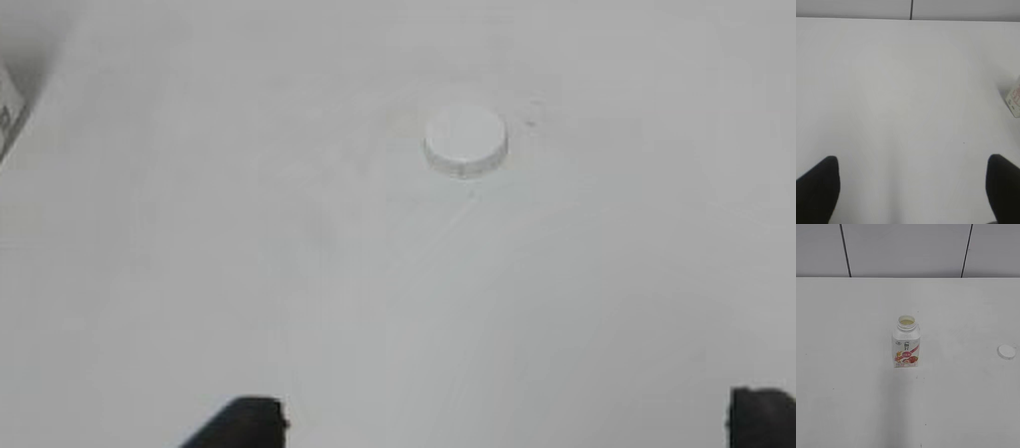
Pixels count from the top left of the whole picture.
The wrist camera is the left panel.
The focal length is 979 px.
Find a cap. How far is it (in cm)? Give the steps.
Location: (465, 140)
Edges: (422, 136), (509, 136)
Span in pixels = 509 − 422 = 87 px
Physical span ≈ 4.1 cm
Distance = focal length × physical span ÷ span in pixels = 979 × 4.1 ÷ 87 = 46.1 cm
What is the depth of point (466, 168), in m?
0.46
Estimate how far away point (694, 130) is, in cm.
47.5
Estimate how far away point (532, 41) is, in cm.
51.4
